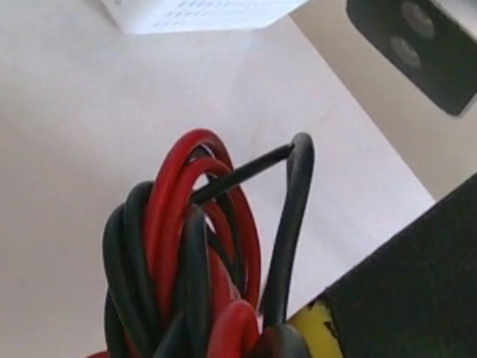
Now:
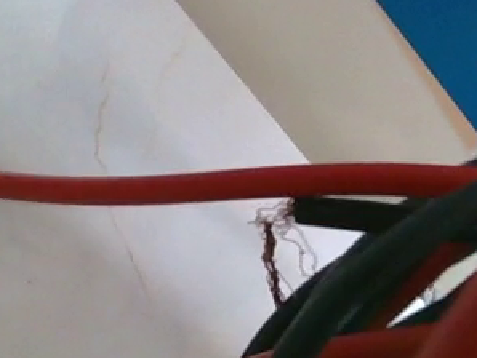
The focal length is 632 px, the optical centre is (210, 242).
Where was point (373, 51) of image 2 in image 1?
out of view
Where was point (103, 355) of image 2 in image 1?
hidden
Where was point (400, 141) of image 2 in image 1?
out of view
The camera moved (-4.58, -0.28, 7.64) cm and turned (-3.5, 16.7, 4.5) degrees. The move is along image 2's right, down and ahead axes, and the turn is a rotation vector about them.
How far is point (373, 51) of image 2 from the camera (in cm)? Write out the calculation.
Match in image 1: out of view, so can't triangulate
Estimated depth ≈ 58.8 cm
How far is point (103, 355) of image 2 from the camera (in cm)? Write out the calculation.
Match in image 1: hidden, so can't triangulate
Estimated depth ≈ 25.9 cm
